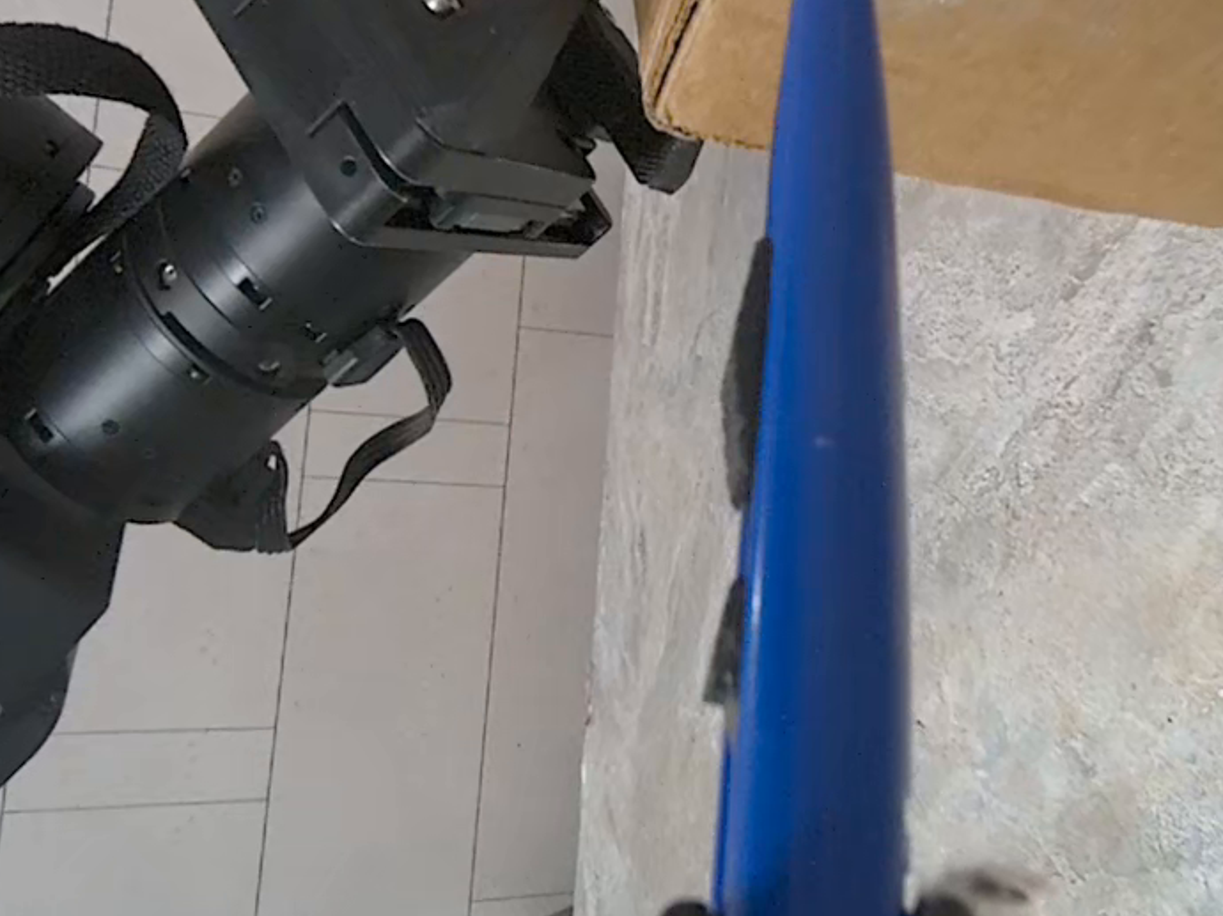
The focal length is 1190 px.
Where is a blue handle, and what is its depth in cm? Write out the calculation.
Pixel: (821, 711)
Endpoints: (743, 573), (904, 575)
Size in the image = sqrt((904 - 743)**2 + (575 - 573)**2) = 161 px
True size ~ 1.2 cm
Distance from the camera = focal length * true size / size in the image = 1190 * 1.2 / 161 = 8.9 cm
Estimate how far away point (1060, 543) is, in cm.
34.5
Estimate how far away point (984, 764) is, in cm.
36.5
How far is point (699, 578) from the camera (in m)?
0.581
